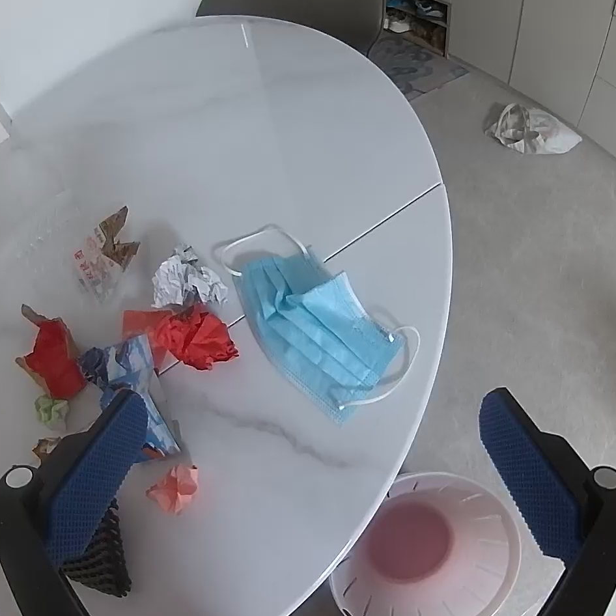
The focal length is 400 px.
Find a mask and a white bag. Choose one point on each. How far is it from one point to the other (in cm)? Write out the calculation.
Mask: pixel (307, 320), depth ≈ 31.0 cm
White bag: pixel (525, 129), depth ≈ 138.9 cm
Gap in the image plane ≈ 108.3 cm
Depth gap = 138.9 − 31.0 = 107.9 cm
Straight-line distance = √(gap in the image plane² + depth gap²) = √(108.3² + 107.9²) = 152.9 cm
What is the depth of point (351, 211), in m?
0.396
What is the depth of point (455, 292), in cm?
114.7
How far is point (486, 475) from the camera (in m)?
0.872
